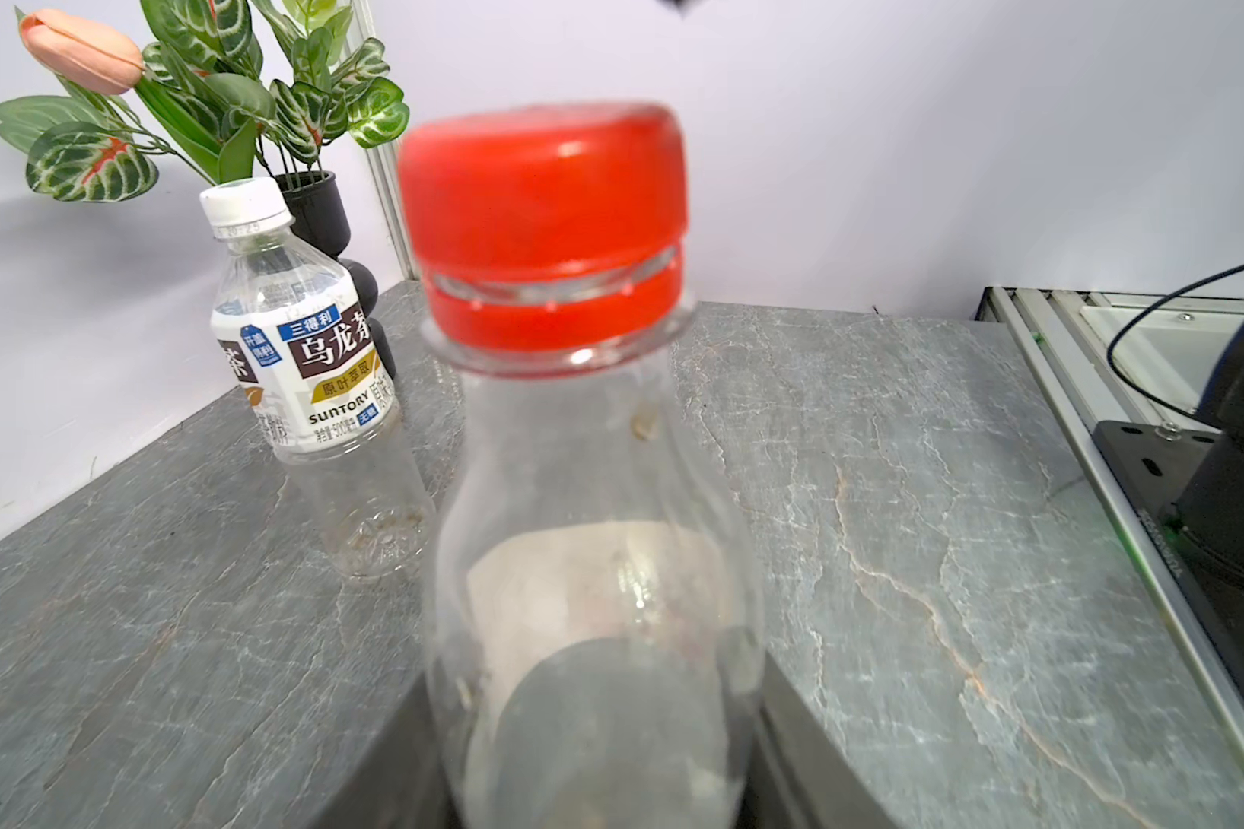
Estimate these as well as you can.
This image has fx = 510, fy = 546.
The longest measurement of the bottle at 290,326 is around 213 mm.
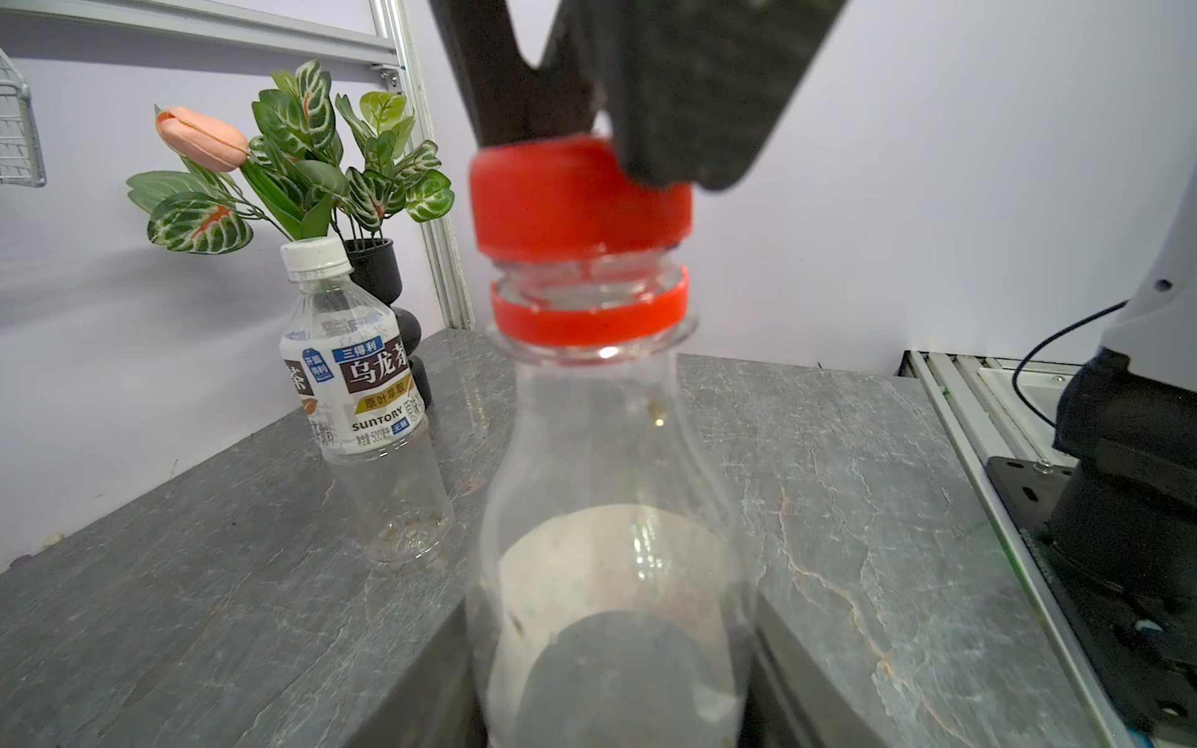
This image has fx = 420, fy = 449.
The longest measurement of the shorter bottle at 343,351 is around 215 mm.
